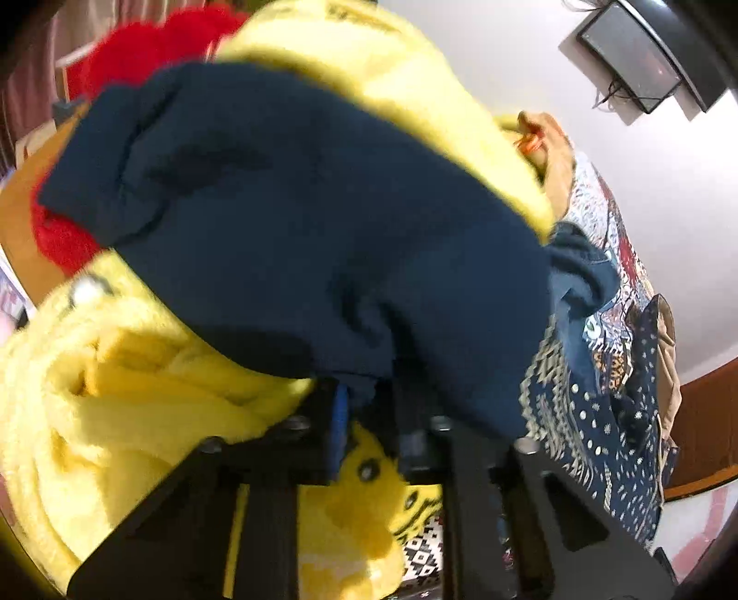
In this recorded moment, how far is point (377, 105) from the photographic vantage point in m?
0.08

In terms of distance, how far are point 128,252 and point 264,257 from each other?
0.196ft

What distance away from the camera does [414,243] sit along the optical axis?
0.08 meters

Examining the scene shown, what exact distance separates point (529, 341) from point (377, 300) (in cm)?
6.5

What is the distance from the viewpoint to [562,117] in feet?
2.29

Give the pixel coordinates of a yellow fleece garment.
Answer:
(139, 393)

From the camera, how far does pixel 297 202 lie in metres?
0.08

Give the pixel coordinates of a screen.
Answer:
(641, 60)

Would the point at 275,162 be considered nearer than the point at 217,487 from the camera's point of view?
No

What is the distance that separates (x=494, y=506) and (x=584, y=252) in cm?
22.9

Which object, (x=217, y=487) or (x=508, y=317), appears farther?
(x=508, y=317)

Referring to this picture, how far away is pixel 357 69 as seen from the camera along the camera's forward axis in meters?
0.07

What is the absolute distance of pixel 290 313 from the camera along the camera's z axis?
0.266 feet

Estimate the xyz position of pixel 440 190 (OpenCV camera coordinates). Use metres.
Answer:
(0.023, -0.034, 0.082)

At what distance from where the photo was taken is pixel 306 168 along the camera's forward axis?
0.07m

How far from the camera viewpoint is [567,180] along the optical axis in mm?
221

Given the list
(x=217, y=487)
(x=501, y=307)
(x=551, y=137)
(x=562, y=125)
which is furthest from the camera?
(x=562, y=125)

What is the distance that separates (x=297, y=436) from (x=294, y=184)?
7.1 centimetres

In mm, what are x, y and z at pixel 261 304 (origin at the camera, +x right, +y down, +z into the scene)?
(-32, 2, 79)
